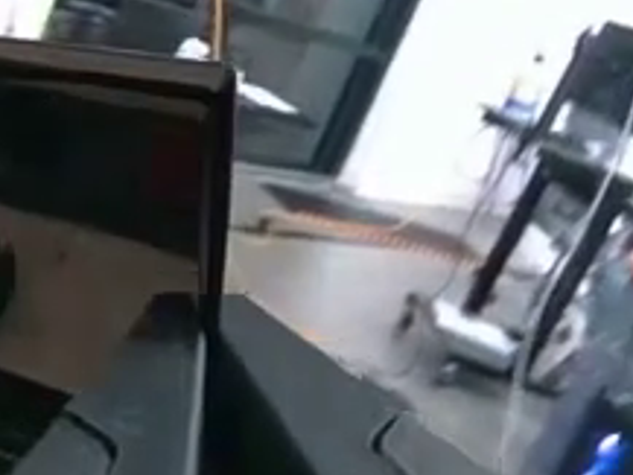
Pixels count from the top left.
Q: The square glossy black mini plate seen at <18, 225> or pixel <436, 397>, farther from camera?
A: Pixel <436, 397> is farther.
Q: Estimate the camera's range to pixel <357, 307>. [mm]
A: Maybe 3995 mm.
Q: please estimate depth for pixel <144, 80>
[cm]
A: I'd estimate 10.4 cm.
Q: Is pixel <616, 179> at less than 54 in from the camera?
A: No.
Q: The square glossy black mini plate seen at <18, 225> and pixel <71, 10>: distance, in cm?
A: I get 260.5 cm.
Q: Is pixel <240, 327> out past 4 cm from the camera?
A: Yes.
